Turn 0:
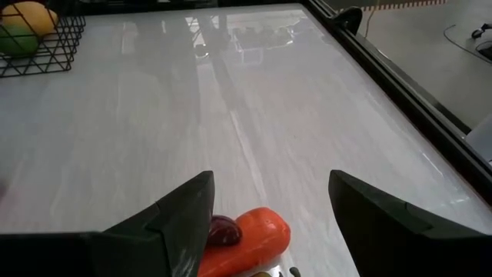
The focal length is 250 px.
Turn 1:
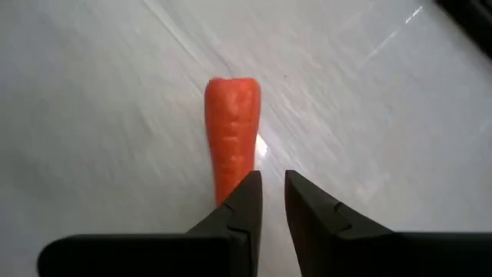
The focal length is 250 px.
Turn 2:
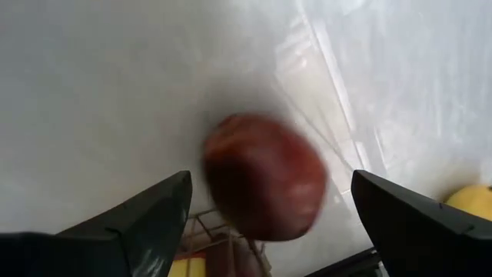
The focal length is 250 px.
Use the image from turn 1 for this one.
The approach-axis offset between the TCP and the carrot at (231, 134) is 2 inches.
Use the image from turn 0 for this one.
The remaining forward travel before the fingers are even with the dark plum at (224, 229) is 2 inches.
